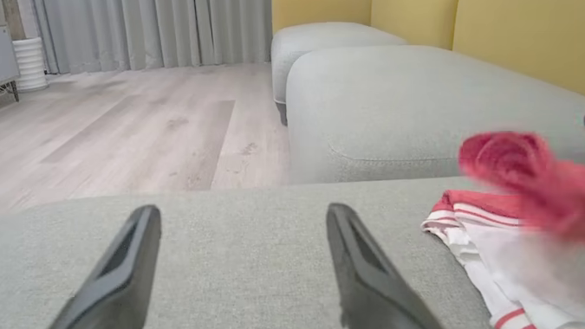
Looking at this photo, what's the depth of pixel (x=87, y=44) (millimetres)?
3523
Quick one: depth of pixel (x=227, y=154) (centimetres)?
160.0
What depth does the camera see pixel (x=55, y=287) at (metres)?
0.291
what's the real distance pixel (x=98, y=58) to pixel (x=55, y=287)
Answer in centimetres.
376.0
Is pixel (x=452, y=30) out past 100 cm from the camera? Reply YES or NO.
YES
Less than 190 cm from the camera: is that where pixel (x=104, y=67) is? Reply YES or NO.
NO
